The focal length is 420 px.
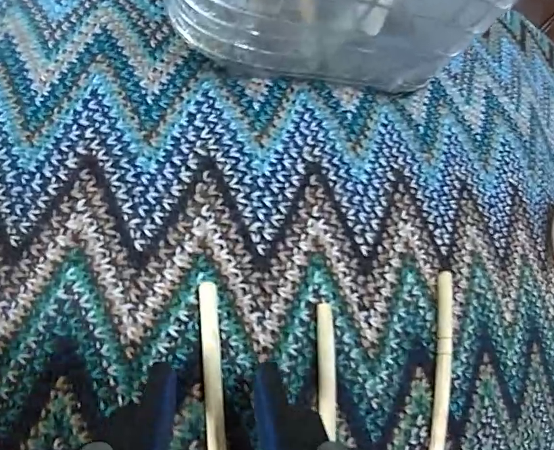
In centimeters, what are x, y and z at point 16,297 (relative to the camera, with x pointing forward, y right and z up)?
(11.9, -8.7, -2.3)

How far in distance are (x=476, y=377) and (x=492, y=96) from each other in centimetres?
18.5

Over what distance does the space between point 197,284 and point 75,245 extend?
0.149 feet

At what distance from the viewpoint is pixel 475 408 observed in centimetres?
16.5

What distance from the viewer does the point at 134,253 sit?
0.14 metres

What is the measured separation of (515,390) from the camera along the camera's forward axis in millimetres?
176

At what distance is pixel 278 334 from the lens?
0.15 metres

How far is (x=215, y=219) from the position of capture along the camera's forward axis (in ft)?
0.50

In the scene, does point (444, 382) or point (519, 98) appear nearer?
point (444, 382)

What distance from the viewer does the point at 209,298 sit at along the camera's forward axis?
5.56 inches

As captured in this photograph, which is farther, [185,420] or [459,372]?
[459,372]

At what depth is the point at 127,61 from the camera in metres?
0.17

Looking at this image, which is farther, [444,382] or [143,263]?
[444,382]

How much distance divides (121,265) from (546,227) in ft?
0.80

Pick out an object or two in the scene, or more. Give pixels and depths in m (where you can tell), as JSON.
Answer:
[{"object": "zigzag cloth", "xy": [85, 148], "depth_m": 0.146}, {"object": "wire basket", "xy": [330, 1]}]

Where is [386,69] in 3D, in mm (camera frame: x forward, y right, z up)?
(186, 54, 75)

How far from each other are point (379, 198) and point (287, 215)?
4.6 centimetres

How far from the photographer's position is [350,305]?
0.16m
